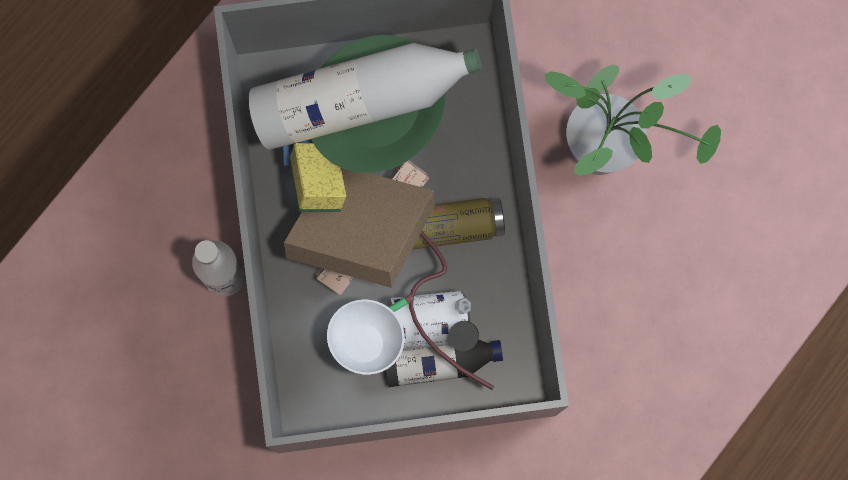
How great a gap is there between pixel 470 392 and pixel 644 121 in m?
0.487

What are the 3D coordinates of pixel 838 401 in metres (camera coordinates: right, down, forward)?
(0.776, 0.302, 3.270)

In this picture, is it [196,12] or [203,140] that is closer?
[203,140]

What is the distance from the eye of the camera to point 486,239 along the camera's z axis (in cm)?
251.4

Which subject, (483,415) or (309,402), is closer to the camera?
(483,415)

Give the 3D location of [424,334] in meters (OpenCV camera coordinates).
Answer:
(0.001, 0.129, 2.391)

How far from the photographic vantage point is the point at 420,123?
7.810 feet

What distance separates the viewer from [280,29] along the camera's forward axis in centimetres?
249.1

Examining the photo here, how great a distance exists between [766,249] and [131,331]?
0.930m

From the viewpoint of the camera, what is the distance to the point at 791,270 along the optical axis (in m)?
2.544

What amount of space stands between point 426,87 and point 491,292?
14.76 inches

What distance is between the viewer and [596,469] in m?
2.496

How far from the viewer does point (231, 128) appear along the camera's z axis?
92.45 inches

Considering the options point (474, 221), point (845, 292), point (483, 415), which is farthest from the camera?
point (845, 292)

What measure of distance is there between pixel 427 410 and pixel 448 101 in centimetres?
45.6

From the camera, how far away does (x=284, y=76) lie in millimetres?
2583

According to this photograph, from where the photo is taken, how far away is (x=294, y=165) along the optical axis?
2.392m
